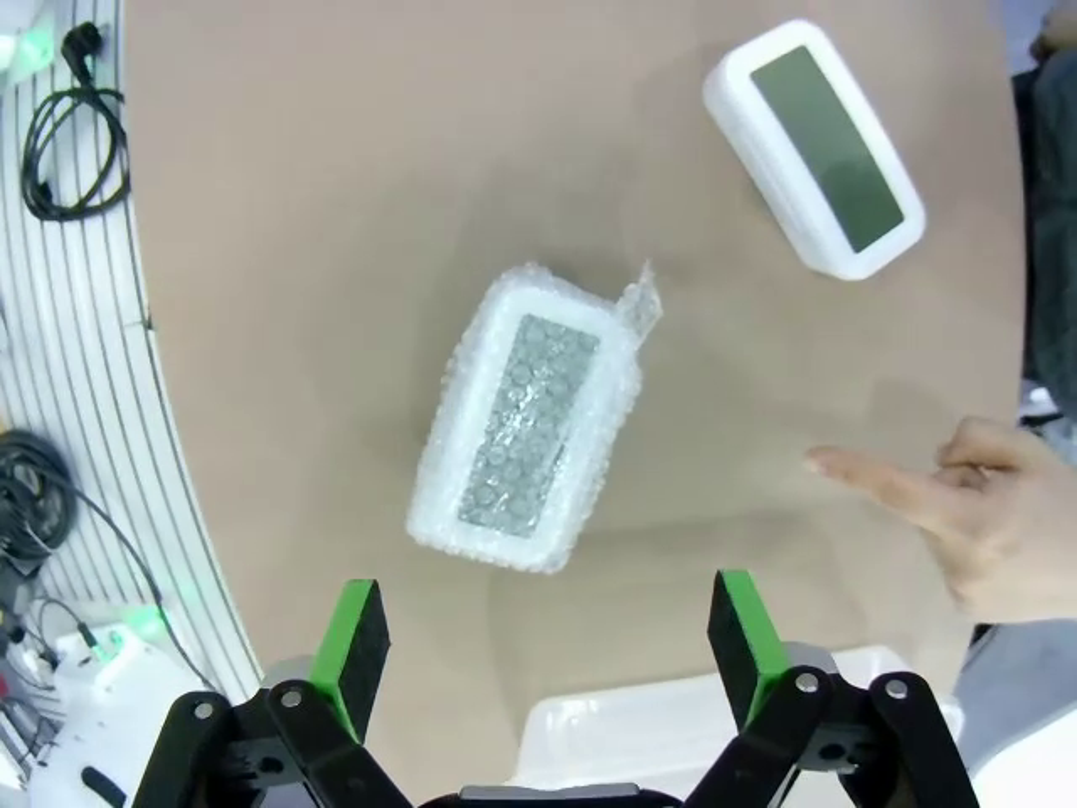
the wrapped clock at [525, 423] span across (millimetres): 90
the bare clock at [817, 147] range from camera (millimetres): 269
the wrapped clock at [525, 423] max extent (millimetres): 145
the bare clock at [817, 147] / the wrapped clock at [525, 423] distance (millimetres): 205
